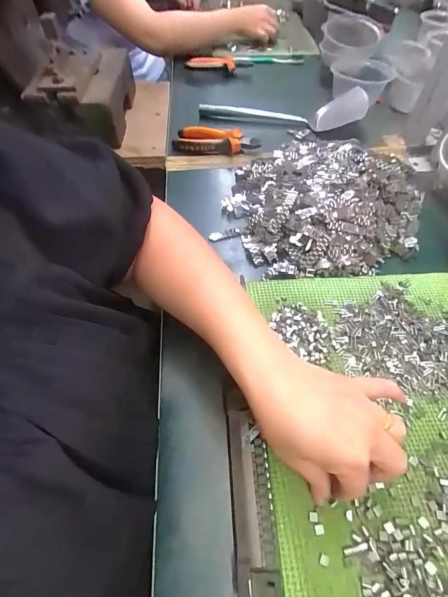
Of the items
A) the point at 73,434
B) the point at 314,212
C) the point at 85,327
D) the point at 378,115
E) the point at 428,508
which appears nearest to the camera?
the point at 73,434

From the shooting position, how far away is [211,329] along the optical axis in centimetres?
24.0

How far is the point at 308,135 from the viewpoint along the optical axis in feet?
1.888

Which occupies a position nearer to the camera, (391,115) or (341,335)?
(341,335)

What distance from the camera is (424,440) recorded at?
0.905 feet

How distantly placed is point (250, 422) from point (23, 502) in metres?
0.174

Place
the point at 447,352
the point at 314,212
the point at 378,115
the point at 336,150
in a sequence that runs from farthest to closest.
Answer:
the point at 378,115
the point at 336,150
the point at 314,212
the point at 447,352

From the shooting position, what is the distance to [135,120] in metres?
0.652

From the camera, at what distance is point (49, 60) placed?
524 millimetres

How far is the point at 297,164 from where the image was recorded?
0.467 metres

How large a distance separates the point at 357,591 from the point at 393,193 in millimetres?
451

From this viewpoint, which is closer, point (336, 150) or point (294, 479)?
point (294, 479)

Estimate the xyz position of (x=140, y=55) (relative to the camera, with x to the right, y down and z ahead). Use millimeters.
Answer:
(-258, -752, 946)

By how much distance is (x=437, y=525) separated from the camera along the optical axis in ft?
0.785

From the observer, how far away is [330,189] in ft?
1.350

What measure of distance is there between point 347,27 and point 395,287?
2.740 feet

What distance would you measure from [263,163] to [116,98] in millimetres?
345

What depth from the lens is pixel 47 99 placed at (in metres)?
0.496

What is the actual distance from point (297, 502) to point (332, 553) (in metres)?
0.039

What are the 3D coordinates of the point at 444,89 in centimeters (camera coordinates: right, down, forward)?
(34.9, -33.0, 48.3)

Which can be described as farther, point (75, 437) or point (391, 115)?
point (391, 115)

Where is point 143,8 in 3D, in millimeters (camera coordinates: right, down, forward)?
(-221, -799, 839)

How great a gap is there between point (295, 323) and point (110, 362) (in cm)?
20.0
